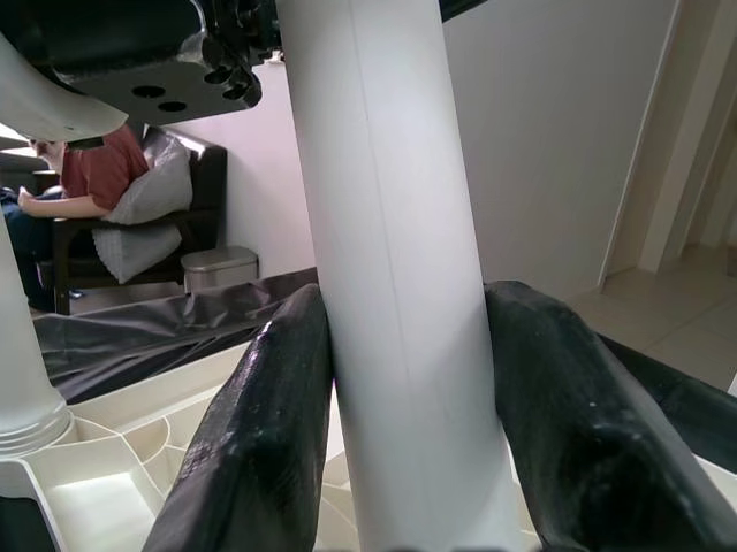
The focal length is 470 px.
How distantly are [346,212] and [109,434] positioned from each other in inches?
12.60

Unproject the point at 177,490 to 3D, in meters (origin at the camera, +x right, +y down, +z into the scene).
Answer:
(-0.024, 0.027, 0.058)

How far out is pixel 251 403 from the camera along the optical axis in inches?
2.39

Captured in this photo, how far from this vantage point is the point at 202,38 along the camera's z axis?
73mm

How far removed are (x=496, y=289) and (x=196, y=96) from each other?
0.068 m

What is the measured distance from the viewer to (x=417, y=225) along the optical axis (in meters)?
0.081

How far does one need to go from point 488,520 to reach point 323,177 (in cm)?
6.9

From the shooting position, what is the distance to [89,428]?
1.062 ft

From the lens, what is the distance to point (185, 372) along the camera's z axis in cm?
38.3

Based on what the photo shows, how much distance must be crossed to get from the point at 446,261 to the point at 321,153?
0.030 m

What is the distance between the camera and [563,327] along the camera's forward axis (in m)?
0.071

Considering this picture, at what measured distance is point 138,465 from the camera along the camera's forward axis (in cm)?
30.4

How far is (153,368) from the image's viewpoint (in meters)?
0.428

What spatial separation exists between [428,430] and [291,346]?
2.9cm

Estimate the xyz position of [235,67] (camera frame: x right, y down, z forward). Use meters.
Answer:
(-0.024, -0.037, 0.085)

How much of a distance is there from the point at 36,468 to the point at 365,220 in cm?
31.7

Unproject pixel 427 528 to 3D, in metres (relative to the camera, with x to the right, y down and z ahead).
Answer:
(0.010, 0.046, 0.082)

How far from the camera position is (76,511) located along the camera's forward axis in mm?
267
